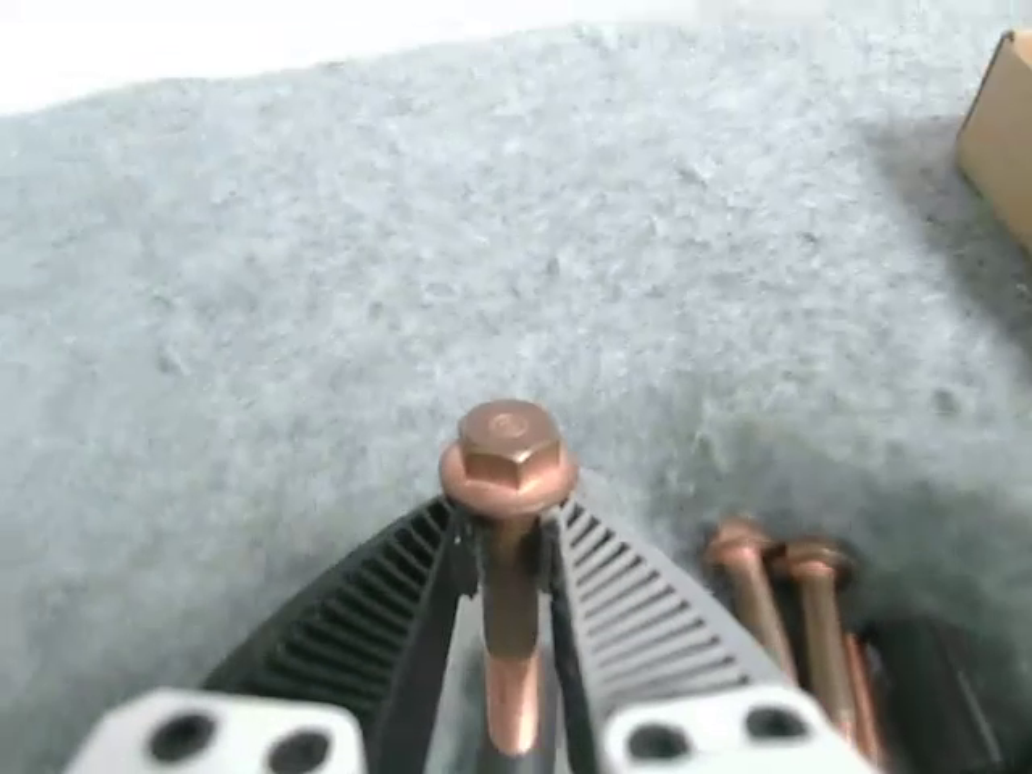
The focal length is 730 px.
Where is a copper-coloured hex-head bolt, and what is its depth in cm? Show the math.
Pixel: (510, 466)
Opposite edges: (442, 458), (571, 458)
Apparent size = 571 - 442 = 129 px
True size ≈ 1.9 cm
Distance = focal length × true size / apparent size = 730 × 1.9 / 129 = 10.8 cm
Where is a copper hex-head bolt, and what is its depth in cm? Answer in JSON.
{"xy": [815, 563], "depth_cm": 17.7}
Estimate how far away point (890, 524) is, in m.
0.19
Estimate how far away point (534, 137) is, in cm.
32.7
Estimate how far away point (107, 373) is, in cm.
25.6
